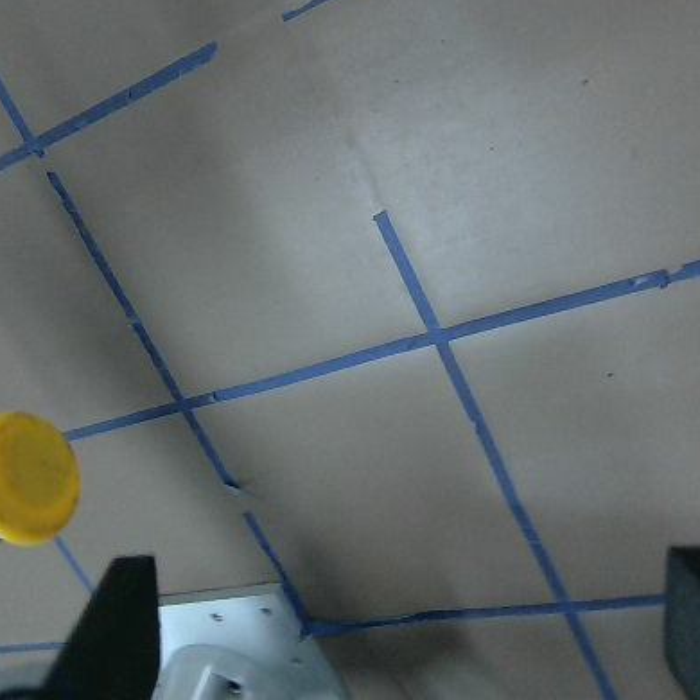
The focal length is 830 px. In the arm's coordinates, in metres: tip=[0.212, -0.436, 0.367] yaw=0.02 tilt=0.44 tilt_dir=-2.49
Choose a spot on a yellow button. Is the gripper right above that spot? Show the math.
Yellow button: at (20, 465)
Spot straight below the gripper: (592, 148)
Gap right in the image ≈ -0.196 m
Gap up in the image ≈ -0.085 m
Image right, in the arm's axes = (cos(yaw), sin(yaw)) = (cos(0.02), sin(0.02)) = (1.000, 0.020)
Image up, in the arm's axes = (-sin(yaw), cos(yaw)) = (-0.020, 1.000)
Move = gap right × image right + gap up × image up = -0.196 × (1.000, 0.020) + (-0.085) × (-0.020, 1.000) = (-0.194, -0.089) m
Target = tip + move = (0.212, -0.436) + (-0.194, -0.089) = (0.018, -0.525) m
Length of the move = √((-0.194)² + (-0.089)²) = 0.213 m
Lined up (within 0.02 m)? 0.213 ≥ 0.02, so no
